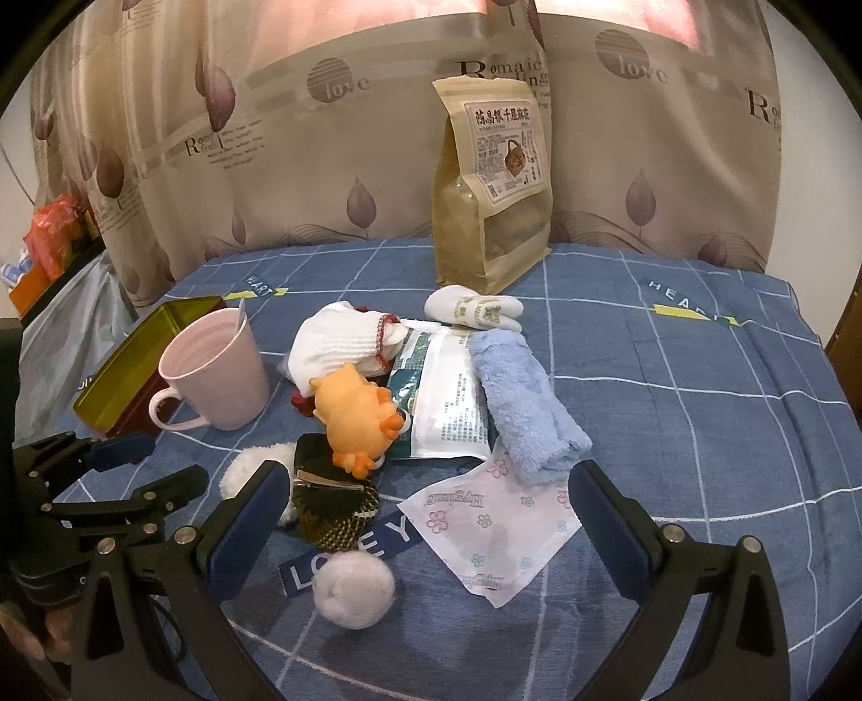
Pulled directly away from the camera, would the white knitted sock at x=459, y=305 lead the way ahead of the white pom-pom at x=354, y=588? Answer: yes
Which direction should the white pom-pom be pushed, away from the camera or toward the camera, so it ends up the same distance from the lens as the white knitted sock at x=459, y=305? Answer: away from the camera
